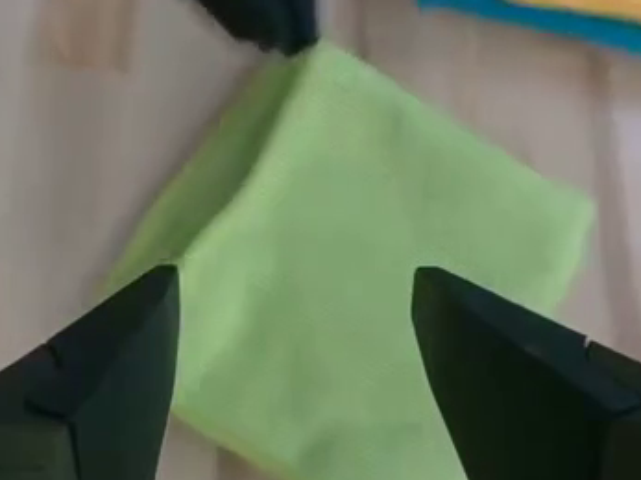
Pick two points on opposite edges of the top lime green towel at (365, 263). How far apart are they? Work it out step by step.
True size ≈ 16.3 cm
Endpoints: (246, 459), (451, 123)
Size in the image = √((451 - 246)² + (459 - 123)²) = 394 px
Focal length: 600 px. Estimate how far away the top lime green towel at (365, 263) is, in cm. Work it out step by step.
Distance = focal length × true size / size in the image = 600 × 16.3 / 394 = 24.8 cm
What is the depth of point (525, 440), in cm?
7.3
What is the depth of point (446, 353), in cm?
9.4
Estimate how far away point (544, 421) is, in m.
0.069
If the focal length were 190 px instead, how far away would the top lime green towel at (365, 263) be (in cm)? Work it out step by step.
Distance = focal length × true size / size in the image = 190 × 16.3 / 394 = 7.9 cm
